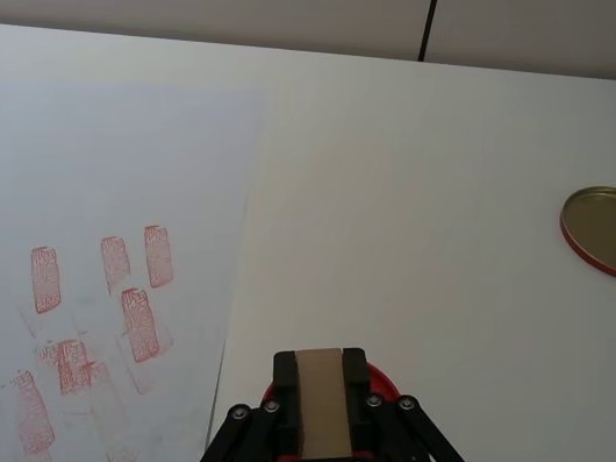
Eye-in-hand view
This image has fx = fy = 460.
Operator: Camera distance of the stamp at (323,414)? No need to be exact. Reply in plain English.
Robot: The stamp at (323,414) lies at roughly 15 cm from the camera.
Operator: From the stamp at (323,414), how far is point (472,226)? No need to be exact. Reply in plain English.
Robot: Between the stamp at (323,414) and point (472,226), the distance is 16 cm.
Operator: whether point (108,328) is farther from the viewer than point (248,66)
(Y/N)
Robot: N.
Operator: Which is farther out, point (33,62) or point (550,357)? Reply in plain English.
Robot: Between point (33,62) and point (550,357), the one lying at greater depth is point (33,62).
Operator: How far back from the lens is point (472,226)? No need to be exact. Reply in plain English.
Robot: The range from the camera to point (472,226) is 27 cm.
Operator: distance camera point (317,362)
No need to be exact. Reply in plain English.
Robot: Relative to the camera, point (317,362) sits at a depth of 16 cm.
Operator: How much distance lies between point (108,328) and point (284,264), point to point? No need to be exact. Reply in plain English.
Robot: The direct distance between point (108,328) and point (284,264) works out to 9 cm.
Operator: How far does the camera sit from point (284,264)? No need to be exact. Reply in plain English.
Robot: Looking through the camera, point (284,264) is about 25 cm away.
